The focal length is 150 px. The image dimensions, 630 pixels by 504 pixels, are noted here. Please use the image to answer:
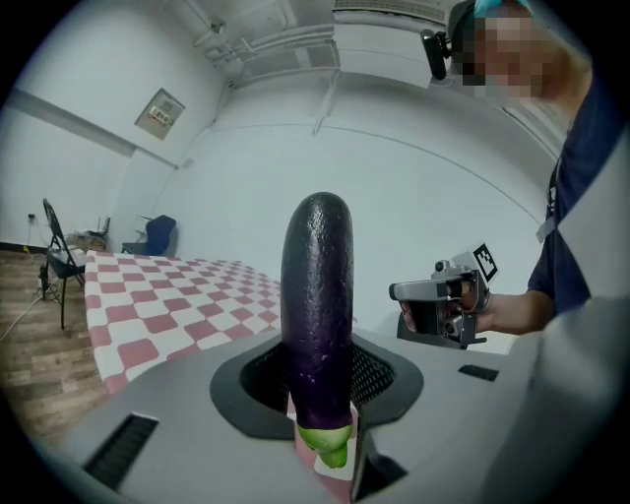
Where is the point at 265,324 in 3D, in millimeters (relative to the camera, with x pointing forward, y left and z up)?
(493, 181, -261)

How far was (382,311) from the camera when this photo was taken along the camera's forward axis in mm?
891

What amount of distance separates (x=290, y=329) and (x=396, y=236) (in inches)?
39.26

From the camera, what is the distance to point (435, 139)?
84.3 cm

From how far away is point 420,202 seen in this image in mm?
873

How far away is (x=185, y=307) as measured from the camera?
365 mm

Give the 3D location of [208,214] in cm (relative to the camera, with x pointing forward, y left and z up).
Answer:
(131.7, 110.5, 39.8)

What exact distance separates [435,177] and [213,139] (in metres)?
2.494

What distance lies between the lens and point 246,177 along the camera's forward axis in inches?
48.40

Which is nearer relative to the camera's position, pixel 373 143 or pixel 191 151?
pixel 373 143

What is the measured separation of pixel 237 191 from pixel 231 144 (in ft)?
2.315

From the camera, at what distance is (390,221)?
0.918 metres

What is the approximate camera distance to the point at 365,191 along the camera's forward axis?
0.970 m

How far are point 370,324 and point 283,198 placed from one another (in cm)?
112.4

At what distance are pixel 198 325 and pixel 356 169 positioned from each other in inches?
48.53

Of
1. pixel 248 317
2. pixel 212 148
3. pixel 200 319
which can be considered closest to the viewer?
pixel 200 319

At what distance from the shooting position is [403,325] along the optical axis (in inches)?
28.06

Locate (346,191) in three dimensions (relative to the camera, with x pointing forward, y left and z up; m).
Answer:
(1.001, -0.227, 0.436)

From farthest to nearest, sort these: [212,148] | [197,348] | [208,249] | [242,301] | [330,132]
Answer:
[212,148] > [208,249] > [330,132] > [242,301] > [197,348]

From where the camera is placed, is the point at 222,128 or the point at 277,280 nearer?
the point at 277,280

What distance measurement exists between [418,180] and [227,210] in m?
1.613

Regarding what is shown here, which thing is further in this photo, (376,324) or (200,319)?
(376,324)

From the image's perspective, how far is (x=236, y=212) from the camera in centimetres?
122.3
